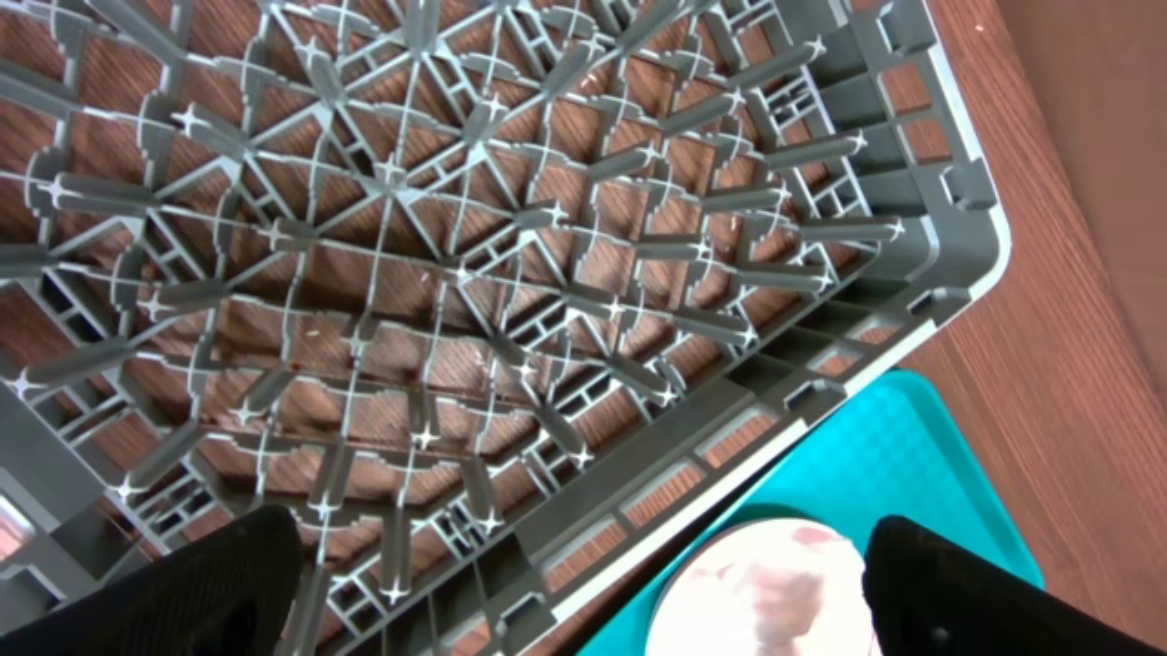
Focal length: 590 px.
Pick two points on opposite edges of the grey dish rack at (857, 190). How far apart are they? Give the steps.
Actual size ≈ 45.7 cm
Opposite edges: (57, 327), (939, 327)
Apparent size = 939 - 57 = 882 px
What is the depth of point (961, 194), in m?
0.338
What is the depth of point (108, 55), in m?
0.284
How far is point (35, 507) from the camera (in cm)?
25.5
